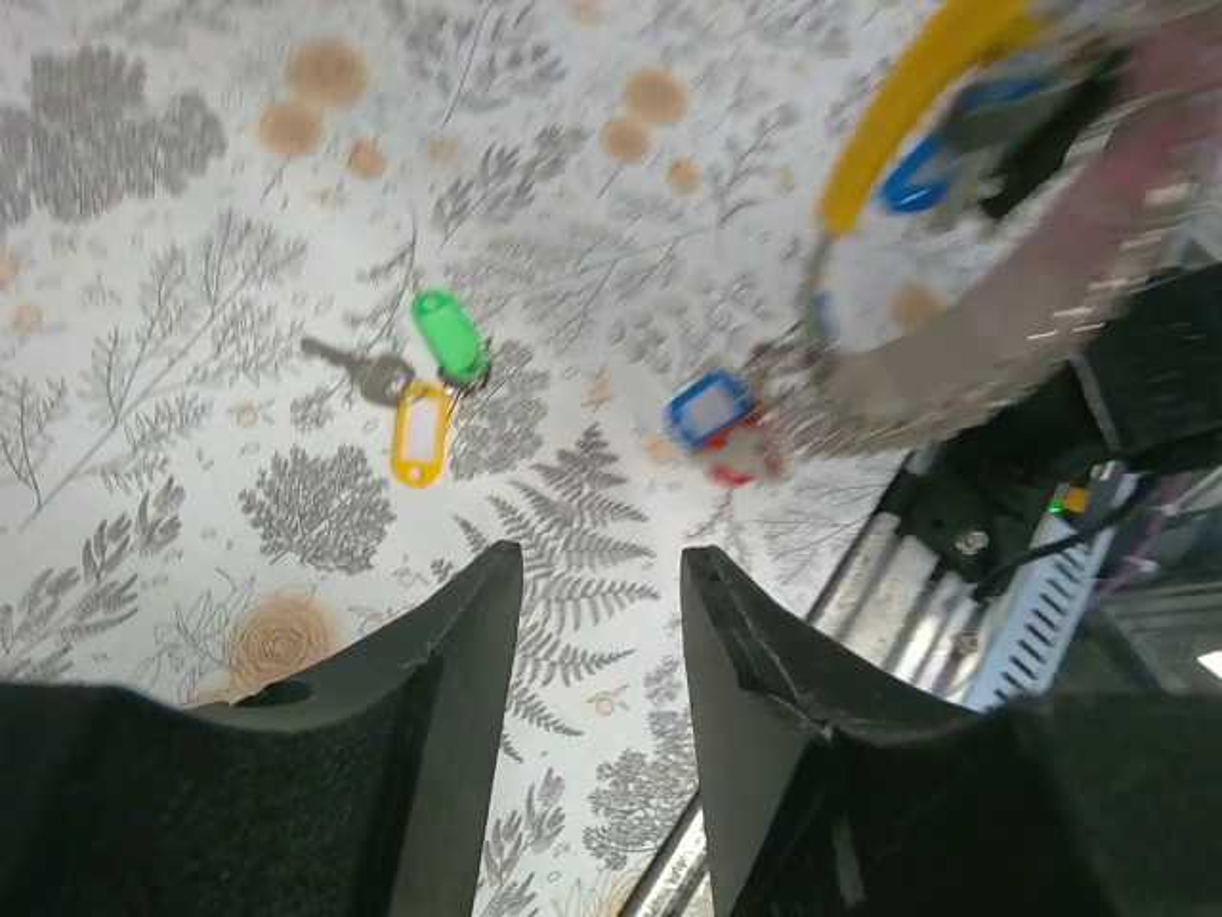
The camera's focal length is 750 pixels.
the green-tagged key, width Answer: 2.4 cm
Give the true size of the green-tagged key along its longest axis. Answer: 5.3 cm
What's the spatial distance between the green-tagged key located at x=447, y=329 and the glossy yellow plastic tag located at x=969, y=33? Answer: 25.4 cm
